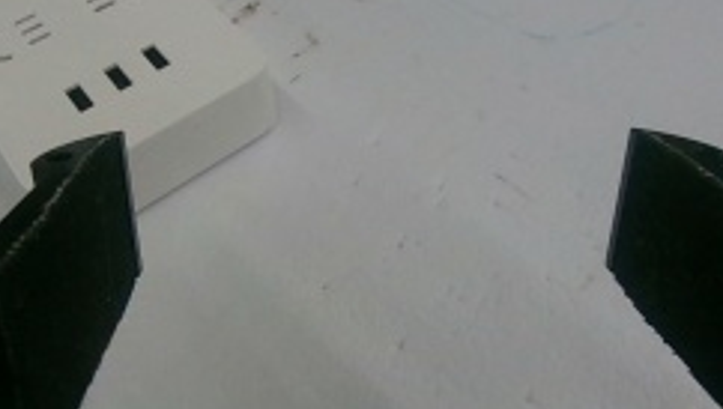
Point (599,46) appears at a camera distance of 259mm.
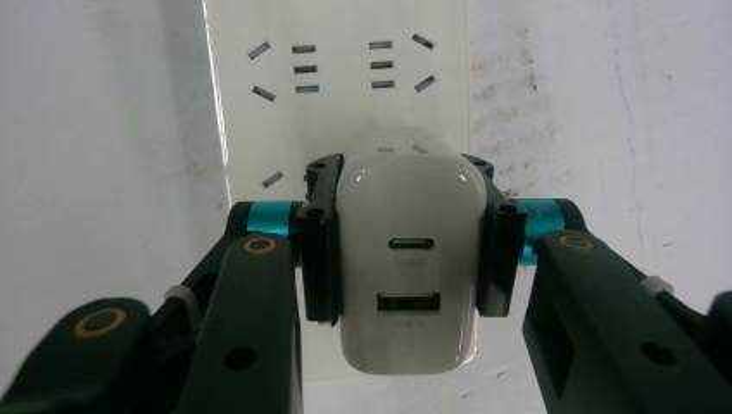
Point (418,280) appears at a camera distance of 88mm.
